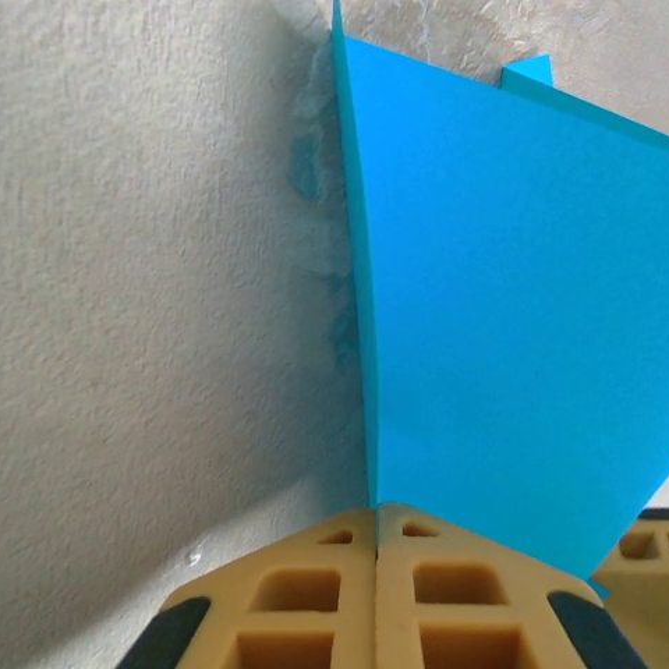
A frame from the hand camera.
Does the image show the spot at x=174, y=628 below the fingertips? Yes.
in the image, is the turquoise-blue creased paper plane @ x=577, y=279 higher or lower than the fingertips The turquoise-blue creased paper plane @ x=577, y=279 is higher in the image.
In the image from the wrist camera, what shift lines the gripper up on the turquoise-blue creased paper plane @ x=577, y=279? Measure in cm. To face the turquoise-blue creased paper plane @ x=577, y=279 head-on, the hand should translate 4.0 centimetres to the right and 3.5 centimetres up.
